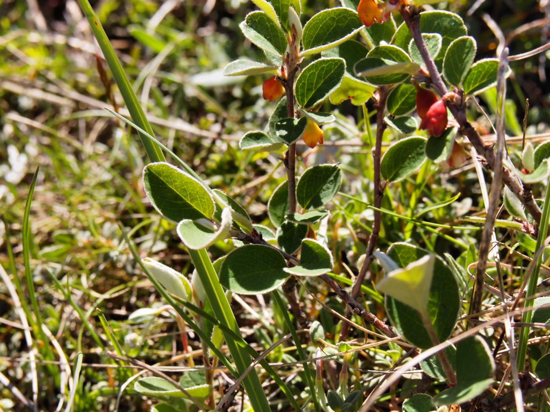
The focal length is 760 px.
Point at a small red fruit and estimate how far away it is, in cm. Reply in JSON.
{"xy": [435, 119], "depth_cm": 22.8}
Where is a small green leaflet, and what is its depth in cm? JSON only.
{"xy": [176, 193], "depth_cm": 23.6}
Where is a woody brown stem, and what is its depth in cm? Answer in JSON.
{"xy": [461, 116], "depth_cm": 23.1}
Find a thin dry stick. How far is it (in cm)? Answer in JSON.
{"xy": [493, 195], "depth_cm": 22.2}
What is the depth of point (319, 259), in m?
0.236
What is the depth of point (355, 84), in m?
0.259
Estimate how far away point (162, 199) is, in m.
0.236
